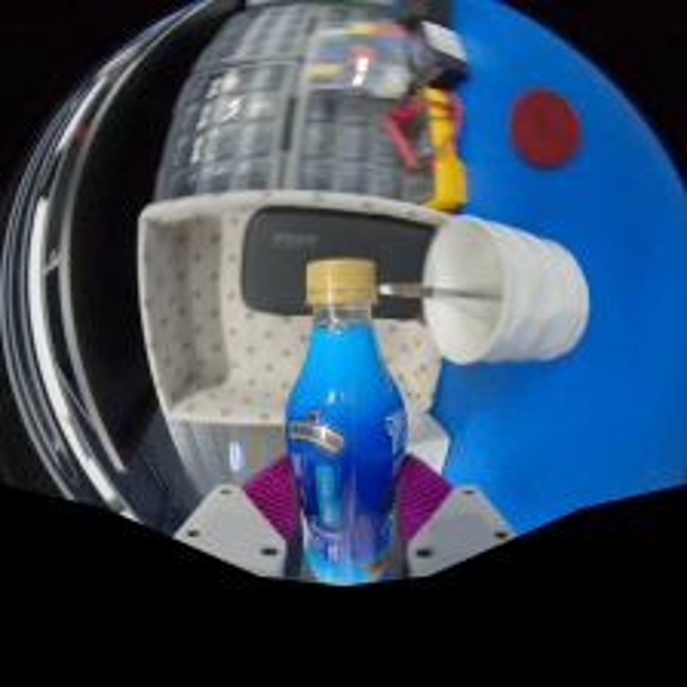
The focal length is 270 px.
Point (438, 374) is 0.0 centimetres above the table.
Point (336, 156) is 12.7 centimetres above the table.
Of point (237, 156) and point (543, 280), point (237, 156) is higher.
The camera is 18.7 centimetres above the table.
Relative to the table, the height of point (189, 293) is 31.7 centimetres.
